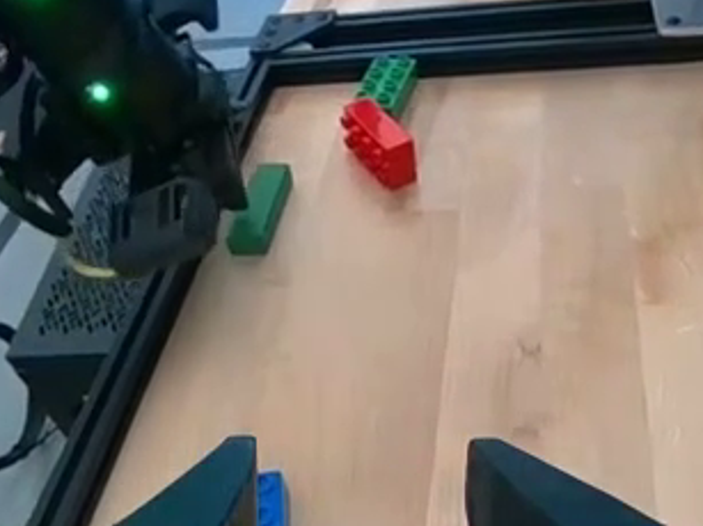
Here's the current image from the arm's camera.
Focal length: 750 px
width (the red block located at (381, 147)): 35 millimetres
